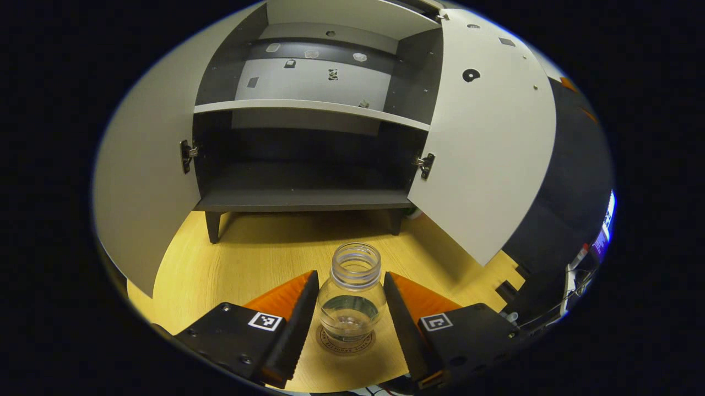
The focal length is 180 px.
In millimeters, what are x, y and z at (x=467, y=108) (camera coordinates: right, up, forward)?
(200, 181, 215)

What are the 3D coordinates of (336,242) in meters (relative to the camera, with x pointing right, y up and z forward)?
(-0.038, -0.114, 0.401)

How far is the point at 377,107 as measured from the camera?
50.5 centimetres

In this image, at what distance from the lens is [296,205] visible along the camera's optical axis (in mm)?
299

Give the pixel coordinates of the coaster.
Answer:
(345, 342)

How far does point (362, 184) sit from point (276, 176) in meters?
0.21

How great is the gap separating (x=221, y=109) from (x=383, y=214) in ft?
1.70

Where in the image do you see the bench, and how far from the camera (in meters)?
(242,264), 0.284 meters

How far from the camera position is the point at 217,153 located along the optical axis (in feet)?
1.07

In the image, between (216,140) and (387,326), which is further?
(216,140)

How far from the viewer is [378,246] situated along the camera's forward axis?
0.41m

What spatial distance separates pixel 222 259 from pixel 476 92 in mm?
605

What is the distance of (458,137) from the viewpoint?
0.816ft

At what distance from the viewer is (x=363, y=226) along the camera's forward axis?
0.48 metres

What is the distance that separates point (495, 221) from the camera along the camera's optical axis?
0.19 metres

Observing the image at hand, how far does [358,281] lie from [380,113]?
0.914ft

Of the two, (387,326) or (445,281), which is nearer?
(387,326)

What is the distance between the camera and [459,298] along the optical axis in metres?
0.28

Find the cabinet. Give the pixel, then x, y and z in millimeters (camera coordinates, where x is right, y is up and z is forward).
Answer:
[303,137], at (-151, 218, 493)

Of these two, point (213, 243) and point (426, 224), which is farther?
point (426, 224)
